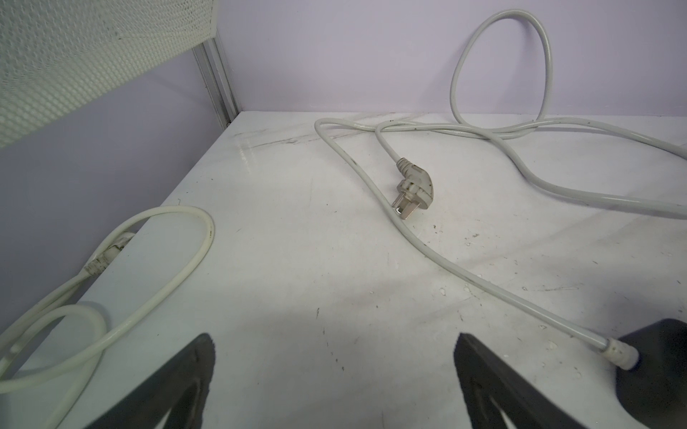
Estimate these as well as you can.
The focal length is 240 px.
Prompt: Between the point at (x=488, y=173) and the point at (x=201, y=127), how far is it, in inches?
Response: around 16.7 inches

Prompt: How much larger is the depth of the point at (x=201, y=127) than that of the point at (x=504, y=326), in inches?
Response: around 9.2 inches

Prompt: Taking the point at (x=565, y=145) as the closer one, how much farther is the point at (x=245, y=101), in inches?
Response: around 5.7 inches

Prompt: depth of the point at (x=412, y=302)
I need it in inches.
Response: around 7.2 inches

Prompt: How far back from the lens is the point at (x=488, y=173), in inches?
Response: around 10.7 inches

Prompt: How far are the point at (x=357, y=415) and the point at (x=565, y=145) from each other, in inches?
Response: around 14.3 inches

Prompt: Please report the distance between the lens and the point at (x=357, y=415). I need it in inches.
Response: around 5.5 inches

Prompt: How far would I have to move to get from the point at (x=412, y=302) to the point at (x=504, y=326) in a straight line, in inches?
Response: around 2.5 inches

